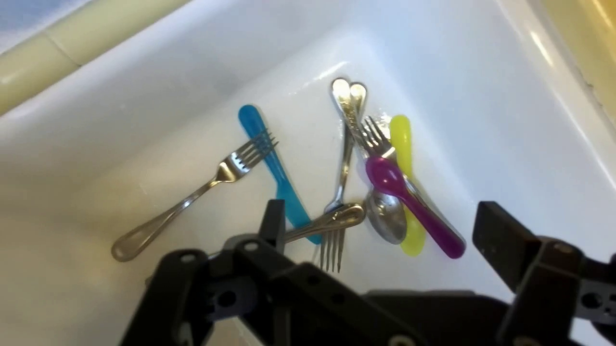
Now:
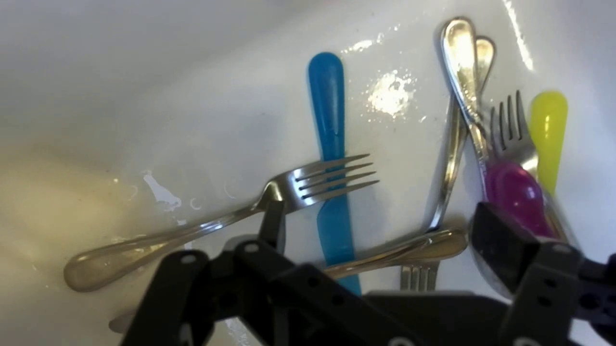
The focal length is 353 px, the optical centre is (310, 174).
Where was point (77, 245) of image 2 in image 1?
[119, 231]
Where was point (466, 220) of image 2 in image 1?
[361, 197]
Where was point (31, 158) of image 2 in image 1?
[92, 178]
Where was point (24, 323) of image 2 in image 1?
[86, 284]
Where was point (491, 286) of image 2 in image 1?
[384, 239]
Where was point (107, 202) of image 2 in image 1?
[137, 202]
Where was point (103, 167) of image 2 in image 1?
[134, 181]
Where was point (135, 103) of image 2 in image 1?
[153, 141]
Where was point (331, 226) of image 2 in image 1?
hidden
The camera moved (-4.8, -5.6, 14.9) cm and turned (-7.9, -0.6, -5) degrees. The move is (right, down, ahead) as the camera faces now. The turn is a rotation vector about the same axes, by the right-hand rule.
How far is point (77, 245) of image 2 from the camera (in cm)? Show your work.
Match in image 1: (119, 231)
Lens distortion: small
Without the rotation = (119, 231) rotated by (7.9, 0.6, 5) degrees = (123, 165)
Disparity in y = 165 - 245 = -80 px
Pixels from centre = 165 - 174 = -9 px
Depth = (focal length × move down - pixels from centre × move ahead) / disparity = (353 × (-5.6) - (-9) × 14.9) / (-80) = (-1976.8 - (-134.1)) / (-80) = -1842.7 / (-80) = 23.0 cm
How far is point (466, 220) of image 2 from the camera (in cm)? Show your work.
Match in image 1: (361, 197)
Lens distortion: small
Without the rotation = (361, 197) rotated by (7.9, 0.6, 5) degrees = (365, 153)
Disparity in x = 365 - 466 = -101 px
Pixels from centre = 365 - 310 = 55 px
Depth = (focal length × move right - pixels from centre × move ahead) / disparity = (353 × (-4.8) - 55 × 14.9) / (-101) = (-1694.4 - 819.5) / (-101) = -2513.9 / (-101) = 24.9 cm
